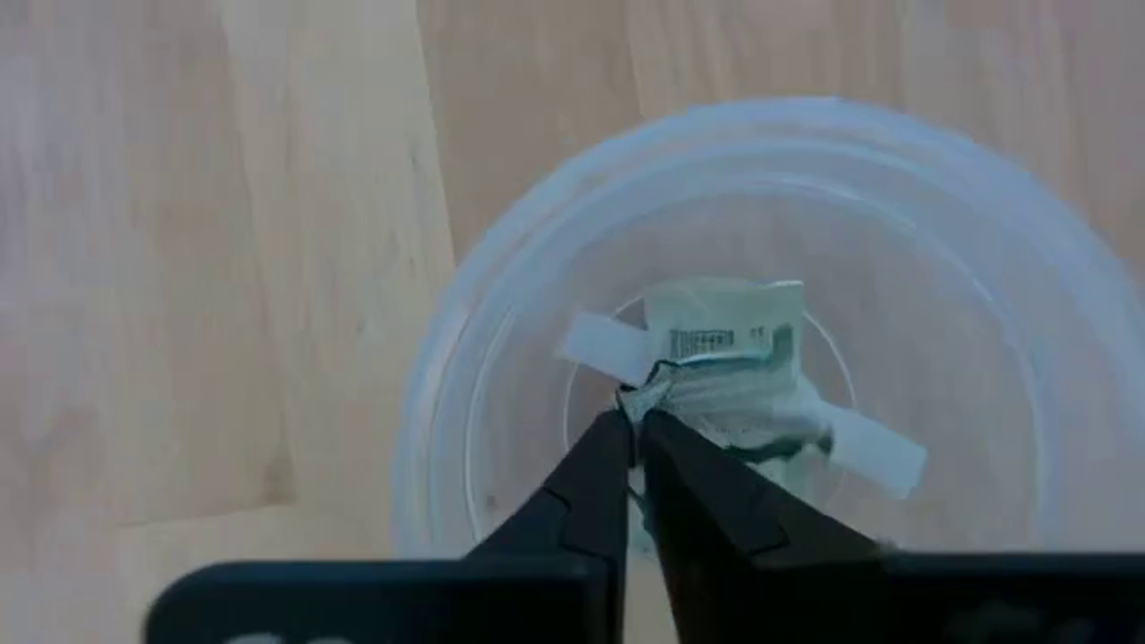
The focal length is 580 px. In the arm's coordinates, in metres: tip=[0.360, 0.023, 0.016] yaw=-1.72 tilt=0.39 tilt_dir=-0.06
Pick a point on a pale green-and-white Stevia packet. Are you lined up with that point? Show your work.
Pale green-and-white Stevia packet: at (725, 346)
Going straight down, the gripper lands at: (626, 416)
Offset right in the image: about 0.018 m
Offset up in the image: about 0.016 m
Image right, in the arm's axes = (cos(yaw), sin(yaw)) = (cos(-1.72), sin(-1.72)) = (-0.149, -0.989)
Image up, in the arm's axes = (-sin(yaw), cos(yaw)) = (0.989, -0.149)
Move = offset right * image right + offset up * image up = 0.018 * (-0.149, -0.989) + 0.016 * (0.989, -0.149) = (0.013, -0.020) m
Target = tip + move = (0.360, 0.023) + (0.013, -0.020) = (0.373, 0.003) m
Length of the move = sqrt(0.013^2 + (-0.020)^2) = 0.024 m
Lined up (within 0.02 m)? 0.024 >= 0.02, so no
